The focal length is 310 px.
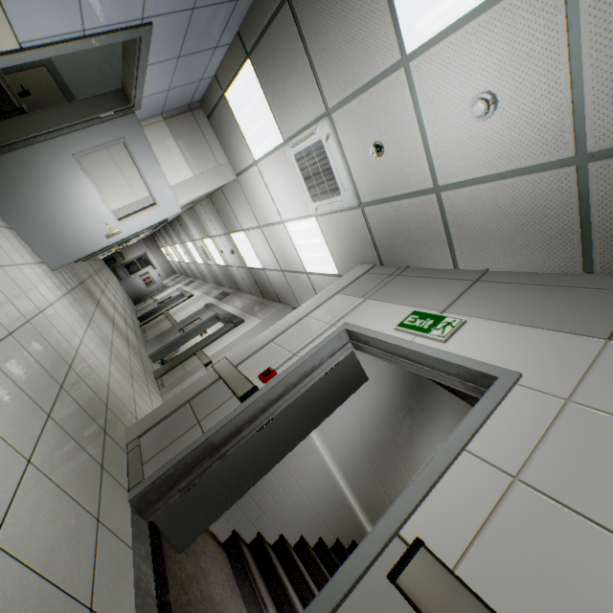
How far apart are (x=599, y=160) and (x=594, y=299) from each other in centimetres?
83

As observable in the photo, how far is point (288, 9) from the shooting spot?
2.86 metres

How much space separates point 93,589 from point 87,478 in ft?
2.20

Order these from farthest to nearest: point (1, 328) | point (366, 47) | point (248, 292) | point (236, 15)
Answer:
1. point (248, 292)
2. point (236, 15)
3. point (366, 47)
4. point (1, 328)

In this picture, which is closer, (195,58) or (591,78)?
(591,78)

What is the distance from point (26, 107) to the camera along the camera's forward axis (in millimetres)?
3695

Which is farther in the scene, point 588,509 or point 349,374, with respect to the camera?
point 349,374

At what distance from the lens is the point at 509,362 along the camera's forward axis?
5.91 ft

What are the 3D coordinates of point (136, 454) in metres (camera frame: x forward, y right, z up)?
(2.55, -1.41, -1.23)

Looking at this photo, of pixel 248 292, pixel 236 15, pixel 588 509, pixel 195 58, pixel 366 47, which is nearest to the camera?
pixel 588 509

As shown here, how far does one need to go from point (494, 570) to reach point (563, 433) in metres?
0.66

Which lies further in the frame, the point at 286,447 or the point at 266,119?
the point at 266,119

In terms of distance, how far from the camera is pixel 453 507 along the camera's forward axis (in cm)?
129

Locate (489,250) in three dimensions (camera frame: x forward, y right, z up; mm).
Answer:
(2635, 1577, 482)

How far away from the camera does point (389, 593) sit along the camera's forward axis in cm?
114

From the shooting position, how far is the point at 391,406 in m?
4.61

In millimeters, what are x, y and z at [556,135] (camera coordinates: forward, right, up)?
(1886, 1541, 1052)

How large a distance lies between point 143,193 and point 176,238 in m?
9.75

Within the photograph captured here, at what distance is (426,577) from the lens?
1093mm

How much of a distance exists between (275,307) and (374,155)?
5.08 m

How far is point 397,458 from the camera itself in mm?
4871

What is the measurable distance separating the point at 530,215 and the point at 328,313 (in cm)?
194

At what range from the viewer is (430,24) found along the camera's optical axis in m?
2.07
